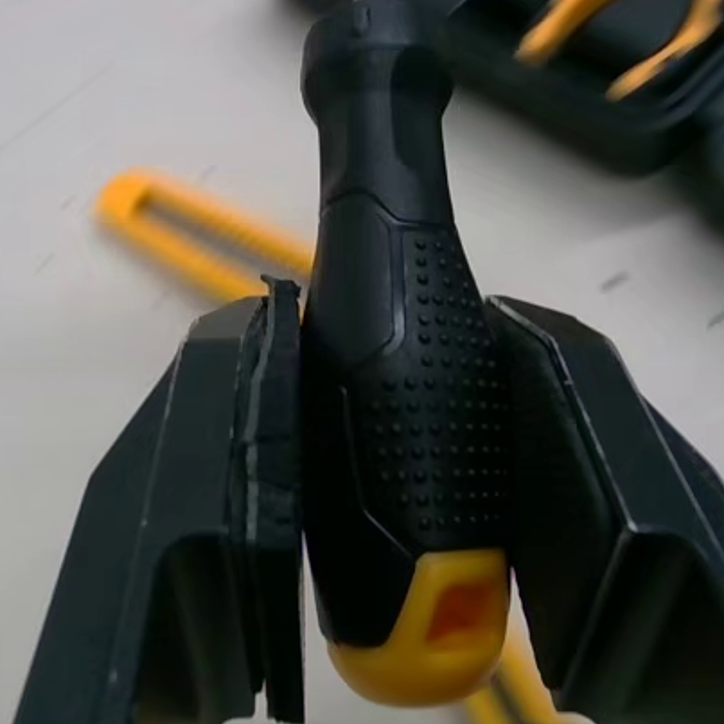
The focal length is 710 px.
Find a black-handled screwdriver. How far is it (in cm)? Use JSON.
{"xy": [392, 383], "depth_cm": 7.5}
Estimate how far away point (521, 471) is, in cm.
7.4
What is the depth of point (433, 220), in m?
0.089
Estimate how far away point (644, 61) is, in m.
0.241
